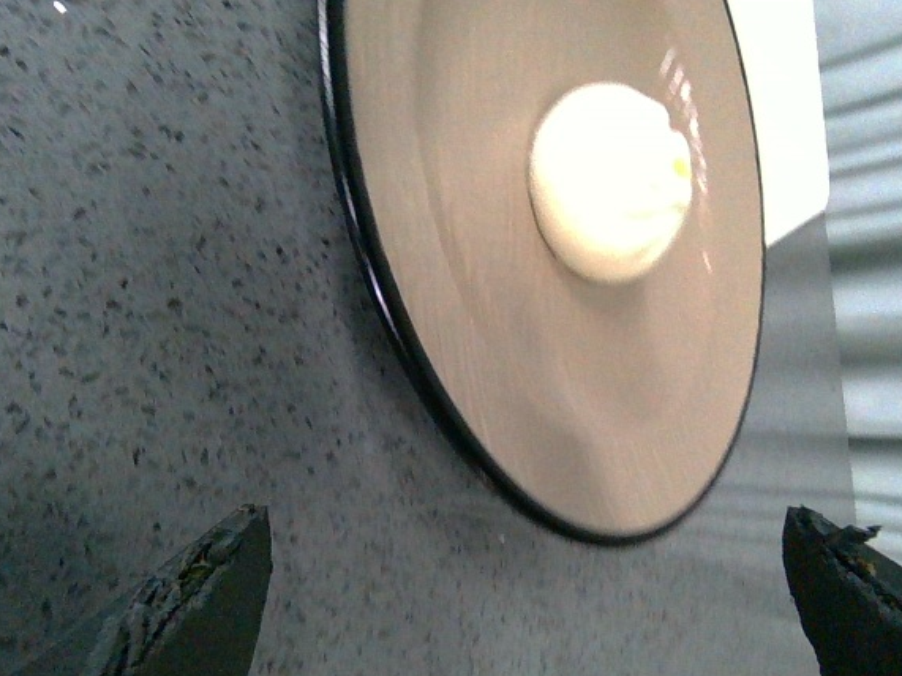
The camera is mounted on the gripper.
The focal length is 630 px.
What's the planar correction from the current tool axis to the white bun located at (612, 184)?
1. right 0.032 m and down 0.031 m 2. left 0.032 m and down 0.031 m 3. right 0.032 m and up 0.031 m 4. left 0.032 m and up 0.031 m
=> 3. right 0.032 m and up 0.031 m
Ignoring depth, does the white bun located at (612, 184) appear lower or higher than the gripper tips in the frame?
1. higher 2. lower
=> 1. higher
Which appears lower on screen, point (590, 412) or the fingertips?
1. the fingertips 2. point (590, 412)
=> 1. the fingertips
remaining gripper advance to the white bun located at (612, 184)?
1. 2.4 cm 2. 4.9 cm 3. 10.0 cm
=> 3. 10.0 cm
